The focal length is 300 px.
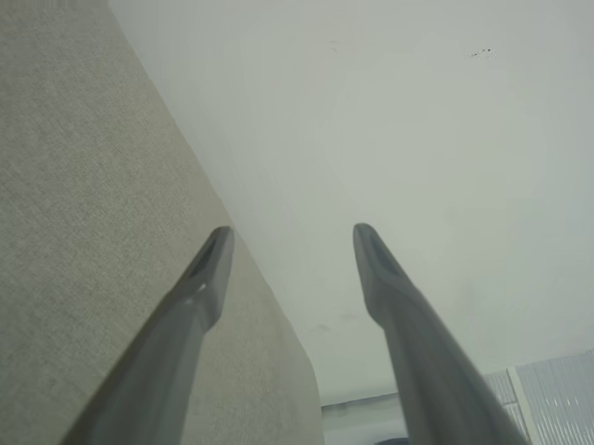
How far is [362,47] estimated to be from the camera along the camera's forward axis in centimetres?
52.2

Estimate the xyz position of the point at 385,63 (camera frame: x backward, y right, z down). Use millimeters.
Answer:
(-540, 162, -293)

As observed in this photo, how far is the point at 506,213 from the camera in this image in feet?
2.475

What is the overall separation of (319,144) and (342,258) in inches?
12.73

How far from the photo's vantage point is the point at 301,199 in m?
0.691

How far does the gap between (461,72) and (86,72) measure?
0.609 m

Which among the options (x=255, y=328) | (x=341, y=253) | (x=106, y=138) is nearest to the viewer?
(x=106, y=138)

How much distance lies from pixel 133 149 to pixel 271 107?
34.2 cm

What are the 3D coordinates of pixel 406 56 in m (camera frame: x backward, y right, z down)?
(-0.536, 0.202, -0.306)

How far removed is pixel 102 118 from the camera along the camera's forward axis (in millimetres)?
254

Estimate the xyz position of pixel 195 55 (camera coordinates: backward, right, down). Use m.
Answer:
(-0.517, -0.175, -0.290)

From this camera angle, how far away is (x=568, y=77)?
0.563 m

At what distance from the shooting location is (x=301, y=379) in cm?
56.8

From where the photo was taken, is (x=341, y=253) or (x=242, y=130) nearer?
(x=242, y=130)

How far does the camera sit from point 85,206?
0.695 ft

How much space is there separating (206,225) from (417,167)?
0.491 m

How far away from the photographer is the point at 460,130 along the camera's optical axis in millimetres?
624

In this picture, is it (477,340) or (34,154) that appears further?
(477,340)

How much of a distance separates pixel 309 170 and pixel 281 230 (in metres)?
0.169

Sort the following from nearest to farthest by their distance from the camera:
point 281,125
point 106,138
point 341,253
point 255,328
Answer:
point 106,138 < point 255,328 < point 281,125 < point 341,253

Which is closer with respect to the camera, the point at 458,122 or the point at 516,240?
the point at 458,122

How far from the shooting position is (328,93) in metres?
0.564

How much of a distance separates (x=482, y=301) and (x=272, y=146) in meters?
0.831
